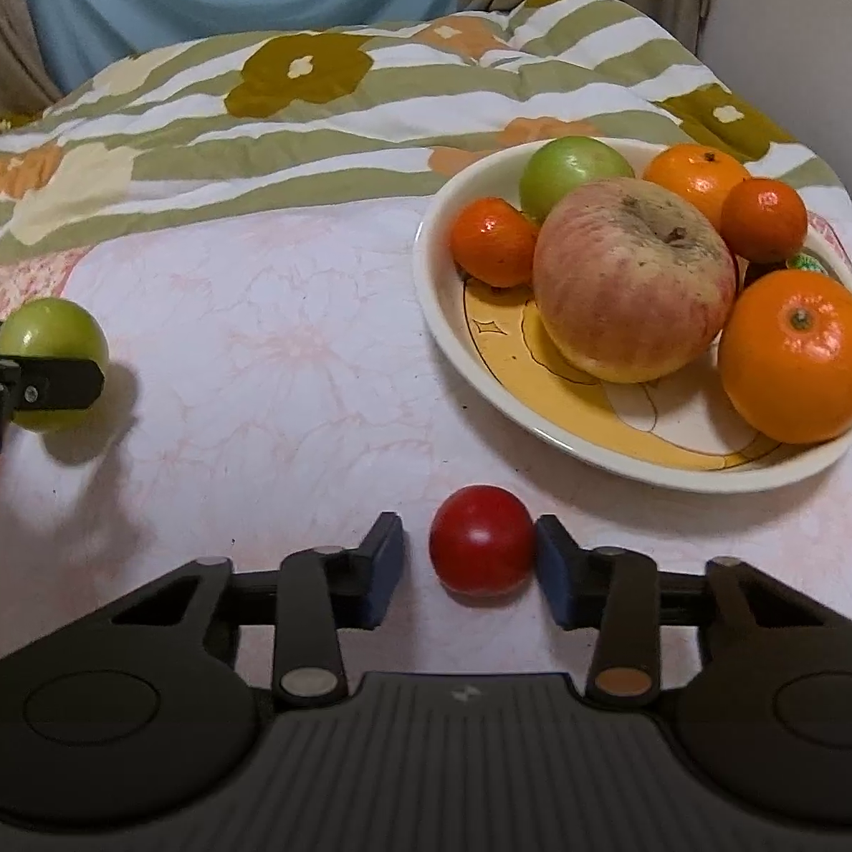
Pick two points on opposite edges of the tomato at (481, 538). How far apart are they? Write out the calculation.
Actual size ≈ 3.4 cm
Edges: (481, 484), (481, 600)
Apparent size = 600 − 484 = 116 px
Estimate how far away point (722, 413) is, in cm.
19.1
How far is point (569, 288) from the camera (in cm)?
16.1
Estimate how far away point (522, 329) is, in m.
0.214
